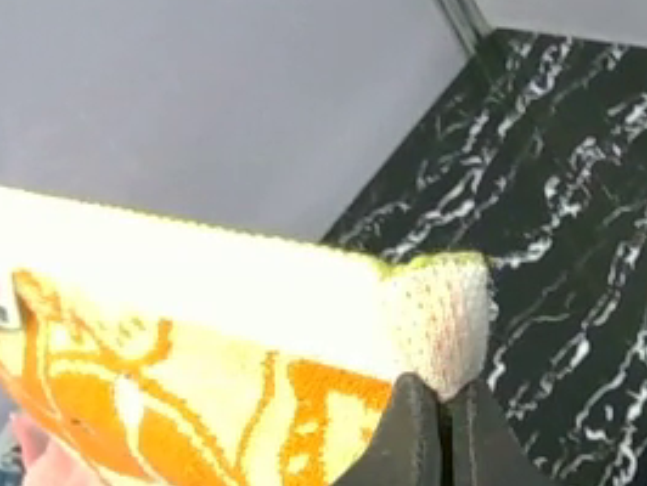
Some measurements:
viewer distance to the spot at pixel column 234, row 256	17.9 centimetres
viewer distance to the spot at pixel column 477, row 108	101.2 centimetres
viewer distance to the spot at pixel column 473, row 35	110.2 centimetres
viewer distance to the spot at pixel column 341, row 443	16.4 centimetres
